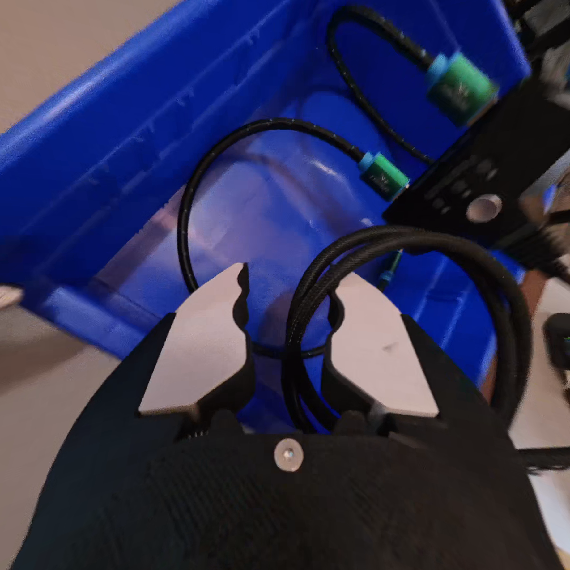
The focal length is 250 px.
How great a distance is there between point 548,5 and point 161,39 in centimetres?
343.6

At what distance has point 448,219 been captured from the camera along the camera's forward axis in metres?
0.135

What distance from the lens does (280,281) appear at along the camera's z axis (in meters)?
0.200

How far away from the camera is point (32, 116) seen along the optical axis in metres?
0.062

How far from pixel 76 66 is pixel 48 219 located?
0.131 metres

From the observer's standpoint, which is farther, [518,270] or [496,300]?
[518,270]

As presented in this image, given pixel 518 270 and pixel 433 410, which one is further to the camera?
pixel 518 270

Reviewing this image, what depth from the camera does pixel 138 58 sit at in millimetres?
71

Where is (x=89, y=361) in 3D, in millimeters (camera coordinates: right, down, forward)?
(-115, 45, 150)

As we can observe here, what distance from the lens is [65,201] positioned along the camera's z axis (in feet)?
0.280

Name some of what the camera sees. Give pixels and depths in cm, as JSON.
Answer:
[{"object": "switch", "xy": [493, 183], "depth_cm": 11.4}, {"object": "bin", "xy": [126, 119], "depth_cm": 8.4}]

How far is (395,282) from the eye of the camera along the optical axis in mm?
231

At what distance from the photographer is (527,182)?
10.7cm

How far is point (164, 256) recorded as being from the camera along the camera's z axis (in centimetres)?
16.7

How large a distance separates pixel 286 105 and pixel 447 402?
0.748ft

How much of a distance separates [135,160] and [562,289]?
0.572 m

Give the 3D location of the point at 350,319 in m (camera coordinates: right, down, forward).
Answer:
(0.024, 0.012, 0.089)

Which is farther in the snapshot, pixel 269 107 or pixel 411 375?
pixel 269 107
